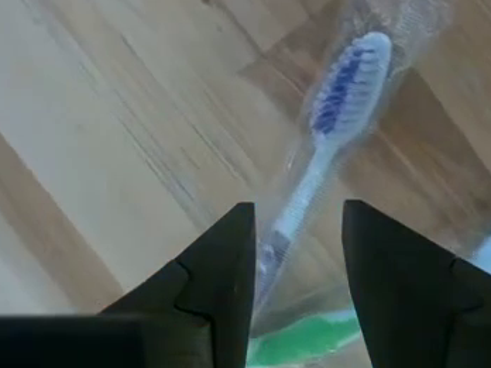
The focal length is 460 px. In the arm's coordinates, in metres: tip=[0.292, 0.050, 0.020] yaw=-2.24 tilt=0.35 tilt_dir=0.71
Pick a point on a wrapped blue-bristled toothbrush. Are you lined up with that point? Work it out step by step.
Wrapped blue-bristled toothbrush: at (322, 144)
Spot straight below the gripper: (329, 170)
Error right in the picture ≈ -0.001 m
Error up in the picture ≈ 0.009 m
Picture right, in the arm's axes = (cos(yaw), sin(yaw)) = (cos(-2.24), sin(-2.24)) = (-0.620, -0.784)
Picture up, in the arm's axes = (-sin(yaw), cos(yaw)) = (0.784, -0.620)
Move = error right × picture right + error up × picture up = -0.001 × (-0.620, -0.784) + 0.009 × (0.784, -0.620) = (0.008, -0.005) m
Goal = tip + move = (0.292, 0.050) + (0.008, -0.005) = (0.300, 0.045) m
Length of the move = √(0.008² + (-0.005)²) = 0.009 m
Lined up (within 0.02 m)? 0.009 < 0.02, so yes
